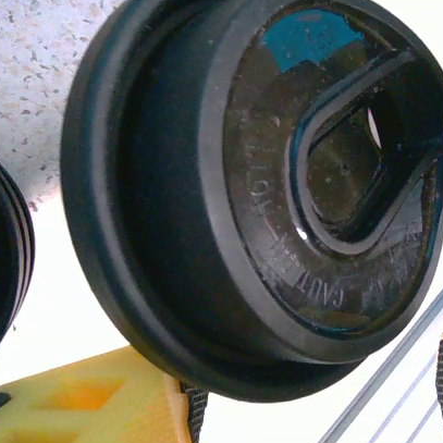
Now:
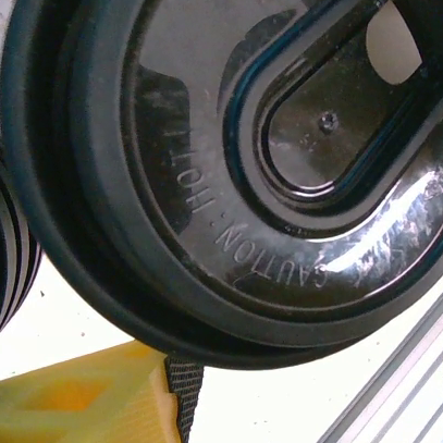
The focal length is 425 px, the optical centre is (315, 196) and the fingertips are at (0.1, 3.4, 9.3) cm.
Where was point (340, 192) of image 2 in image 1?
[349, 227]
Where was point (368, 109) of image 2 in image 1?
[368, 165]
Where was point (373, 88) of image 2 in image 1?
[374, 148]
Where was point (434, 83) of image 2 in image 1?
[408, 155]
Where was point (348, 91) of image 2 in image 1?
[357, 149]
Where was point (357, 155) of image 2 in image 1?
[360, 200]
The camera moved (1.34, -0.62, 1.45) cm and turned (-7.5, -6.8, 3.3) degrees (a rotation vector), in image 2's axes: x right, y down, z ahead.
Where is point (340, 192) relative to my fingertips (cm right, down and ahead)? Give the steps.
In image 1: (349, 227)
Lens distortion: small
With the camera's turn undone = (349, 227) rotated by (7.5, 6.8, -3.3) degrees = (401, 168)
Parallax in x = 401 - 340 = 61 px
Pixels from centre = 401 - 315 = 86 px
Depth = (focal length * move right - pixels from centre * move ahead) / parallax = (425 * 1.34 - 86 * 1.45) / 61 = (569.5 - 124.7) / 61 = 444.8 / 61 = 7.3 cm
Right of the camera = (x - centre x) * depth / focal length = (340 - 315) * 7.3 / 425 = 0.4 cm
Down from the camera = (y - centre y) * depth / focal length = (192 - 196) * 7.3 / 425 = -0.1 cm
From the fingertips = (right, down, depth) - fingertips = (0.4, -0.1, 7.3) - (0.1, 3.4, 9.3) = (0.3, -3.5, -2.0) cm
Between the fingers? no
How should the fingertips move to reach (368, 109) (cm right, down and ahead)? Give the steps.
In image 1: (368, 165)
Lens distortion: small
With the camera's turn undone = (368, 165) rotated by (7.5, 6.8, -3.3) degrees = (418, 102)
Parallax in x = 418 - 368 = 50 px
Pixels from centre = 418 - 315 = 103 px
Depth = (focal length * move right - pixels from centre * move ahead) / parallax = (425 * 1.34 - 103 * 1.45) / 50 = (569.5 - 149.35) / 50 = 420.15 / 50 = 8.4 cm
Right of the camera = (x - centre x) * depth / focal length = (368 - 315) * 8.4 / 425 = 1.0 cm
Down from the camera = (y - centre y) * depth / focal length = (109 - 196) * 8.4 / 425 = -1.7 cm
From the fingertips = (right, down, depth) - fingertips = (1.0, -1.7, 8.4) - (0.1, 3.4, 9.3) = (0.9, -5.1, -0.9) cm
Between the fingers? no
